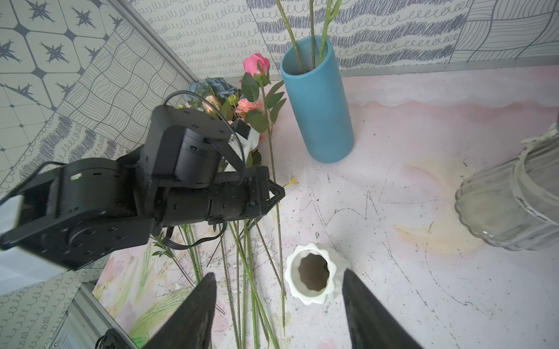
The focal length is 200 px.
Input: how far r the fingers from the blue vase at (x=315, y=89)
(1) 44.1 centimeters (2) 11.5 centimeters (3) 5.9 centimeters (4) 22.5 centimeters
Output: 4
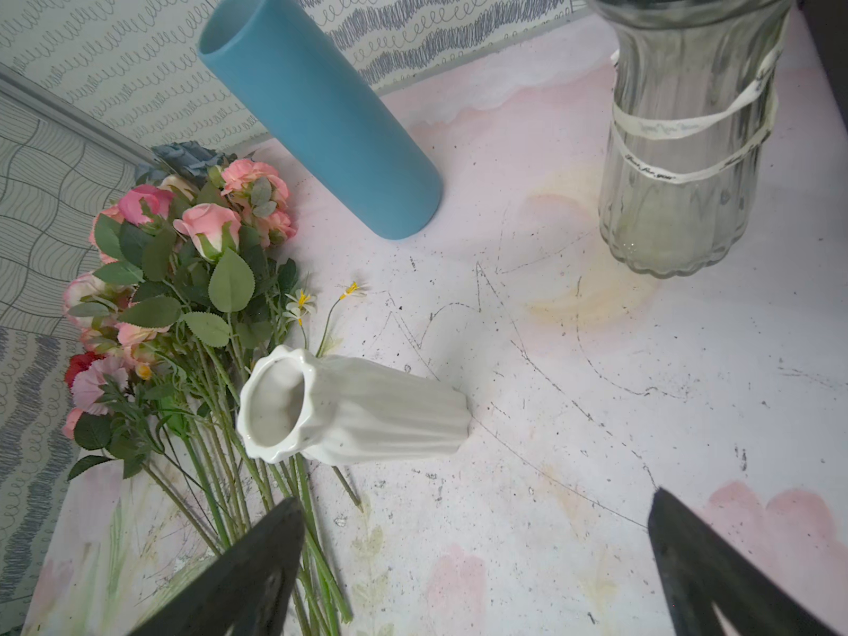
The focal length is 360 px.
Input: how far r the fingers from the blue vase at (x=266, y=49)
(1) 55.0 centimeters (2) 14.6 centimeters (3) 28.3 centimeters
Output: 3
